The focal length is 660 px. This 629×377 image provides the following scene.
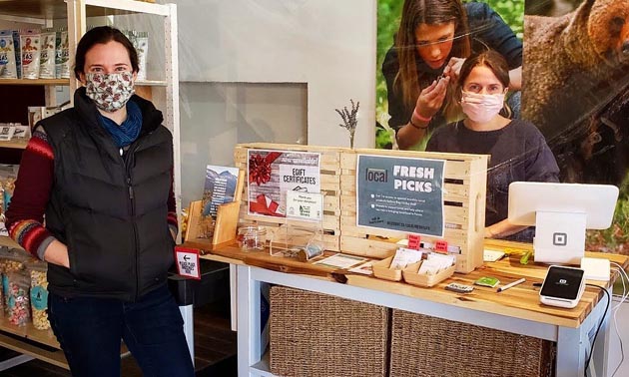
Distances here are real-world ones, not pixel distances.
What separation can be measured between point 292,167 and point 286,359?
2.09 feet

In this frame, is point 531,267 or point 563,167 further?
point 563,167

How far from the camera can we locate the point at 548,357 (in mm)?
1765

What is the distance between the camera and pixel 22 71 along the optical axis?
2.84m

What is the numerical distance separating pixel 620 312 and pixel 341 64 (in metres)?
1.80

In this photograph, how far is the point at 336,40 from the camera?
11.6 ft

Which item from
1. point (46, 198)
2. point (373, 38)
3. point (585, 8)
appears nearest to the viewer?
point (46, 198)

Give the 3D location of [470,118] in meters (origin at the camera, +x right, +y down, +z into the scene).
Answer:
(0.76, -0.34, 3.22)

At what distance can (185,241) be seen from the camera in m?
2.36

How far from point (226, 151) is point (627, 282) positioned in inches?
93.2

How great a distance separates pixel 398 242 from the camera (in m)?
2.08

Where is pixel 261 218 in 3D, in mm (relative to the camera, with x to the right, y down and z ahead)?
(-185, 105, 2295)

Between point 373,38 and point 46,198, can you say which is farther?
point 373,38

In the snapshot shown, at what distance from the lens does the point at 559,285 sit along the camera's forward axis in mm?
1729

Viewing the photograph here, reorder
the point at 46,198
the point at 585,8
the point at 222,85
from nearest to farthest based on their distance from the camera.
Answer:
the point at 46,198 → the point at 585,8 → the point at 222,85

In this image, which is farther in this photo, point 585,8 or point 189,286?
point 585,8

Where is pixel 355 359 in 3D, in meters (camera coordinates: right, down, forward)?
(0.13, 0.53, 2.06)

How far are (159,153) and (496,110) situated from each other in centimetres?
176

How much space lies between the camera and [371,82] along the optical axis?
11.3ft

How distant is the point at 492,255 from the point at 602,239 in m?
0.96

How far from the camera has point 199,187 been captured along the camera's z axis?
4.18 metres

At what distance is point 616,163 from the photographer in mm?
2828

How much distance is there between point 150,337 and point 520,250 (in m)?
1.26
